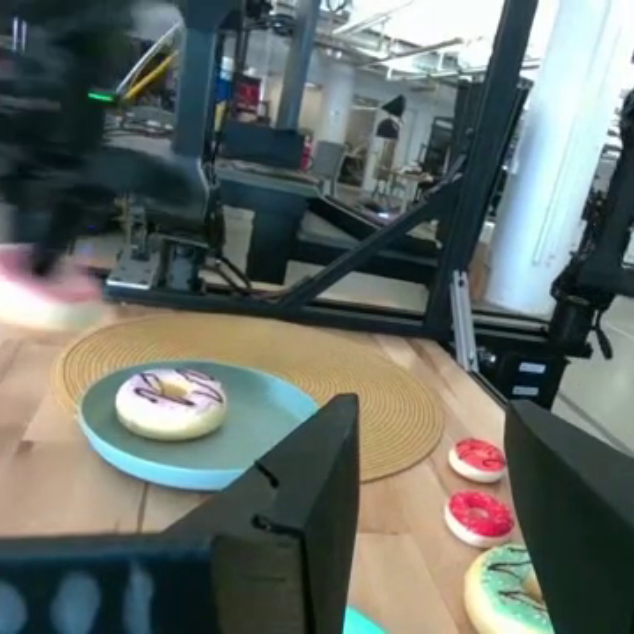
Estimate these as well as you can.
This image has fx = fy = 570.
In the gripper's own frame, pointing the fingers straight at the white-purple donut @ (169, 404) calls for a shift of 150 mm to the left and 116 mm down.
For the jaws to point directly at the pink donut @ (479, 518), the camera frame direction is down.
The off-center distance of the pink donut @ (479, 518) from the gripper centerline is 45 mm to the right.
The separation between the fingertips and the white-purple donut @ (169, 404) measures 293 mm.
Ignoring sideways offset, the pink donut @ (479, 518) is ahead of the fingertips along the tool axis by 190 mm.
